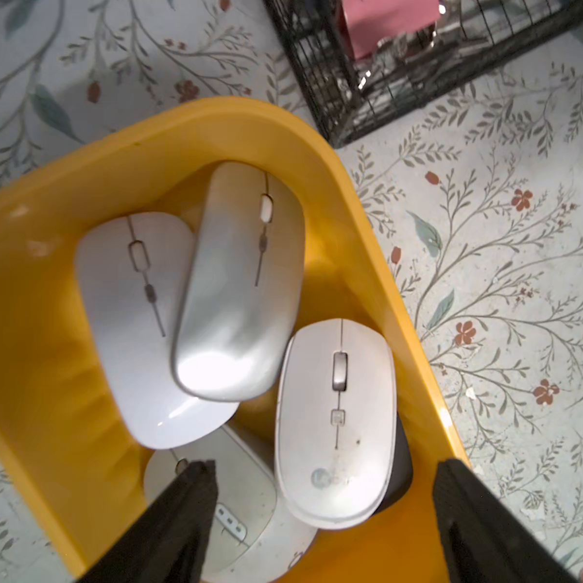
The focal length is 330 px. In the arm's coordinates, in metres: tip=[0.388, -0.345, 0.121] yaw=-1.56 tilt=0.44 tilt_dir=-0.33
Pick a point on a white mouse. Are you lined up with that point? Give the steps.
White mouse: pixel (336, 418)
Where the gripper would land: (300, 399)
Gap right in the image ≈ 0.016 m
Gap up in the image ≈ -0.007 m
Image right, in the arm's axes = (cos(yaw), sin(yaw)) = (cos(-1.56), sin(-1.56)) = (0.011, -1.000)
Image up, in the arm's axes = (-sin(yaw), cos(yaw)) = (1.000, 0.011)
Move = gap right × image right + gap up × image up = 0.016 × (0.011, -1.000) + (-0.007) × (1.000, 0.011) = (-0.007, -0.016) m
New position = tip + move = (0.388, -0.345) + (-0.007, -0.016) = (0.381, -0.361) m
Distance to move = √((-0.007)² + (-0.016)²) = 0.017 m
Lined up (within 0.02 m)? 0.017 < 0.02, so yes
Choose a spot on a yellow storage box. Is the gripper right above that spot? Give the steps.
Yellow storage box: pixel (5, 312)
Where the gripper would land: (300, 399)
Gap right in the image ≈ -0.126 m
Gap up in the image ≈ 0.041 m
Image right, in the arm's axes = (cos(yaw), sin(yaw)) = (cos(-1.56), sin(-1.56)) = (0.011, -1.000)
Image up, in the arm's axes = (-sin(yaw), cos(yaw)) = (1.000, 0.011)
Move = gap right × image right + gap up × image up = -0.126 × (0.011, -1.000) + 0.041 × (1.000, 0.011) = (0.040, 0.126) m
New position = tip + move = (0.388, -0.345) + (0.040, 0.126) = (0.428, -0.219) m
Distance to move = √(0.040² + 0.126²) = 0.132 m
Lined up (within 0.02 m)? 0.132 ≥ 0.02, so no
